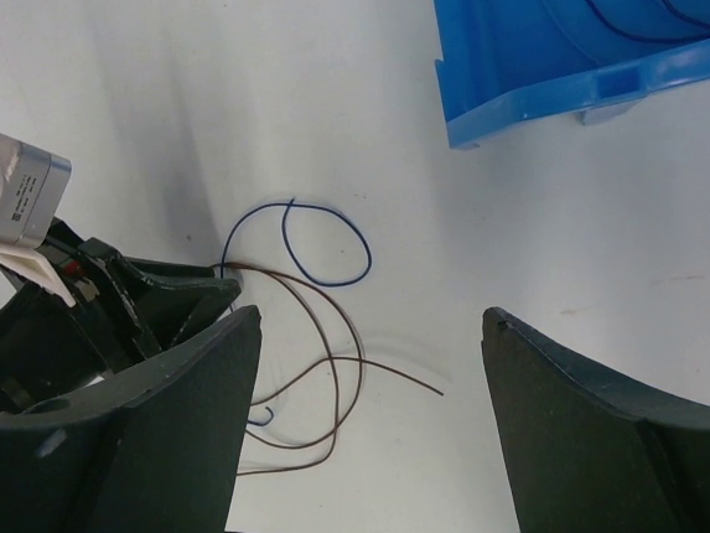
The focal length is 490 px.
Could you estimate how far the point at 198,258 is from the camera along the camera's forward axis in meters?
0.37

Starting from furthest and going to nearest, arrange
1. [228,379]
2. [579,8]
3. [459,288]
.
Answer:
[459,288]
[579,8]
[228,379]

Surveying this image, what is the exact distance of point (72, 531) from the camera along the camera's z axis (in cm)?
6.4

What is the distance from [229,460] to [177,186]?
28.2 centimetres

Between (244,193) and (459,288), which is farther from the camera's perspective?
(244,193)

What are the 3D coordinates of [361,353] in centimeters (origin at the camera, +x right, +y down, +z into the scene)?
(0.4, 5.8, 32.6)

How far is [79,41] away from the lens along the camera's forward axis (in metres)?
0.37

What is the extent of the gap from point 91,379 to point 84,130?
0.740ft

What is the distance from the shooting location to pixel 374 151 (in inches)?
11.61

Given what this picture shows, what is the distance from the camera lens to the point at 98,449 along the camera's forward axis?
2.55 inches

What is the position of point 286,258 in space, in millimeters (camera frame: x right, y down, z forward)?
(-47, -6, 335)

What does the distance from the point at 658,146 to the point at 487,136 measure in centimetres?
11.1

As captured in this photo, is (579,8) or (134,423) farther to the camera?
(579,8)

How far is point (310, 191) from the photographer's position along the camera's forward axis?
318 millimetres

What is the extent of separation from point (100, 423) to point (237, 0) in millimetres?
316

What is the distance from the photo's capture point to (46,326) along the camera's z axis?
0.783 feet

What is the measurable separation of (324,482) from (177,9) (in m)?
0.35

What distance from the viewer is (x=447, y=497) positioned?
0.32 m

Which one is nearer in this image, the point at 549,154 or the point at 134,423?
the point at 134,423

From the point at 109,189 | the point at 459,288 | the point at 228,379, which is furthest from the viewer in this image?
the point at 109,189

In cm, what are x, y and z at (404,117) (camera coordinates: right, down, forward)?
(2.9, -8.8, 28.3)

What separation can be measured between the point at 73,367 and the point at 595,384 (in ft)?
0.81

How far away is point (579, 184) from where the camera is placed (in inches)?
9.92
